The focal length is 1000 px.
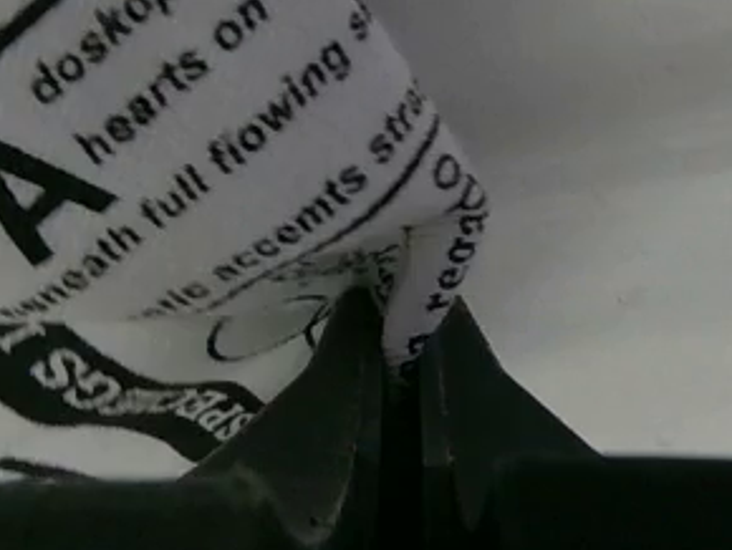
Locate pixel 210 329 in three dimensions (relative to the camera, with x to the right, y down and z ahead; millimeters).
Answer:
(-22, 8, 147)

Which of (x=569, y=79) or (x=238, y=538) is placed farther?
(x=569, y=79)

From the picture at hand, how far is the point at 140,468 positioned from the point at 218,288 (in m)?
0.05

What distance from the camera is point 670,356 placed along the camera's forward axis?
0.18 m

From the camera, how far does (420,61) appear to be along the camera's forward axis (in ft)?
0.45

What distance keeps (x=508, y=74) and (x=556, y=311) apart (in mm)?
52

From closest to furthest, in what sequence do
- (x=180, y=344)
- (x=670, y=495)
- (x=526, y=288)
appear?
(x=670, y=495) → (x=180, y=344) → (x=526, y=288)

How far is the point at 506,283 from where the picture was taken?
171 mm

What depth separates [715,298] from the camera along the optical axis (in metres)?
0.17

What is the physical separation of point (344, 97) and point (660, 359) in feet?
0.31

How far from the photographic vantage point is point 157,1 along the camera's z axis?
4.29 inches

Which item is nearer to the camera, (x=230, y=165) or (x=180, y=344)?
(x=230, y=165)

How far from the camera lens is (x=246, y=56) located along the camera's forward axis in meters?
0.11

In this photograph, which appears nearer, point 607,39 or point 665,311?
point 607,39

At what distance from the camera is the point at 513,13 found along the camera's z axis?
0.431 ft

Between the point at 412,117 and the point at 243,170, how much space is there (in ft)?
0.07

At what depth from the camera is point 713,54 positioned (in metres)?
0.13

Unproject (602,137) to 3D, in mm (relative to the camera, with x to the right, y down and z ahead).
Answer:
(35, -21, 146)

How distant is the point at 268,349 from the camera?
0.15 metres

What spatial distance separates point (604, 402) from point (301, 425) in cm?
11.2

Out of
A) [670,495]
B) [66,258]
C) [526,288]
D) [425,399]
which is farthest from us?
[526,288]

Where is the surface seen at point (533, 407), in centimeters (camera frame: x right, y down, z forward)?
(1.6, 1.3, 9.8)

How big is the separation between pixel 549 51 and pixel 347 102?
3.6cm
